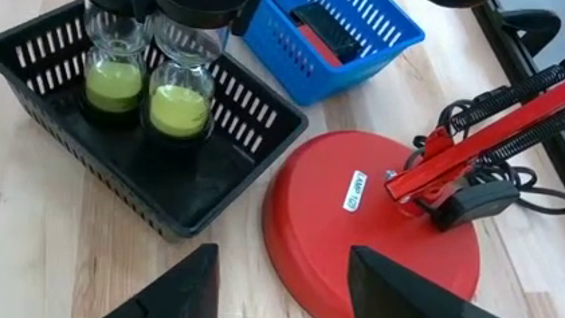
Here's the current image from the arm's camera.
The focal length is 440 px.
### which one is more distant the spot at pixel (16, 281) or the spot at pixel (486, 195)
spot at pixel (486, 195)

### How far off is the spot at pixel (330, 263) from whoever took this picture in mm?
253

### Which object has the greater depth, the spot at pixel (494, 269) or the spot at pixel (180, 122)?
spot at pixel (494, 269)

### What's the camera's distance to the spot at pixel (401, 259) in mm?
270

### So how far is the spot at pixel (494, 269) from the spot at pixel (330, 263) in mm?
150

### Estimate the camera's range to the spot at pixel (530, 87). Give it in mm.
241

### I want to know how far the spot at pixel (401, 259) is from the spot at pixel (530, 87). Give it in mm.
117

